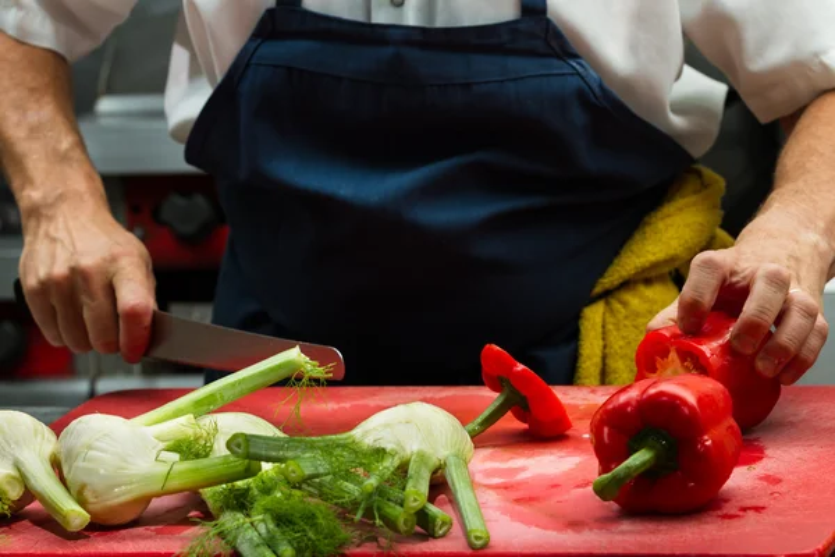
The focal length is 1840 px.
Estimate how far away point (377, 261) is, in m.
1.412
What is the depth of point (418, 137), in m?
1.421
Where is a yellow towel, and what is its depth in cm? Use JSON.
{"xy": [647, 277], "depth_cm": 148.3}
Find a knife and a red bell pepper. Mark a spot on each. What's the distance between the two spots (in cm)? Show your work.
Knife: at (217, 343), depth: about 136.4 cm
Red bell pepper: at (665, 444), depth: about 111.7 cm
Gap in the image plane: about 30.4 cm
Depth gap = 136.4 - 111.7 = 24.7 cm
Straight-line distance = sqrt(gap in the image plane^2 + depth gap^2) = sqrt(30.4^2 + 24.7^2) = 39.2 cm
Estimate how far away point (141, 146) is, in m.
1.827
